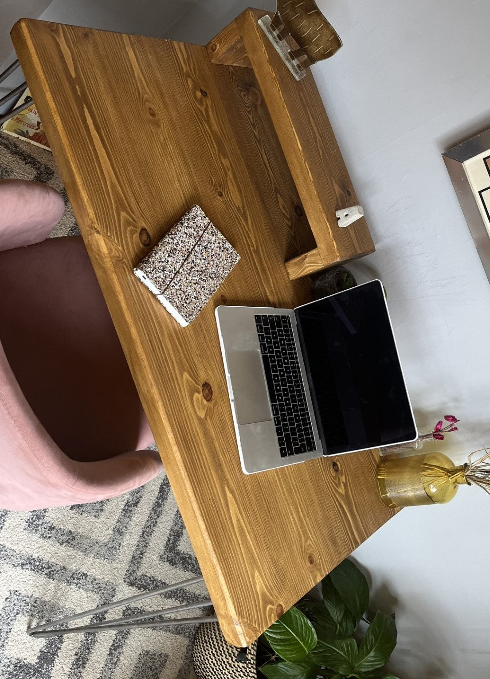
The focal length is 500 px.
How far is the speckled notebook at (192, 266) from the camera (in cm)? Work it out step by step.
Opposite edges: (221, 233), (157, 299)
Real span ≈ 17.7 cm
Span in the image = √((221 - 157)² + (299 - 233)²) = 92 px
Distance from the camera = focal length · real span / span in the image = 500 · 17.7 / 92 = 96.2 cm
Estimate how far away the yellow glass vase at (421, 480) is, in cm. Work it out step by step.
Opposite edges: (377, 485), (465, 475)
Real span ≈ 20.9 cm
Span in the image = √((465 - 377)² + (485 - 475)²) = 89 px
Distance from the camera = focal length · real span / span in the image = 500 · 20.9 / 89 = 117.4 cm
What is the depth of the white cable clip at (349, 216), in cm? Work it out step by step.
Opposite edges: (337, 220), (364, 212)
Real span ≈ 6.3 cm
Span in the image = √((364 - 337)² + (220 - 212)²) = 28 px
Distance from the camera = focal length · real span / span in the image = 500 · 6.3 / 28 = 112.5 cm
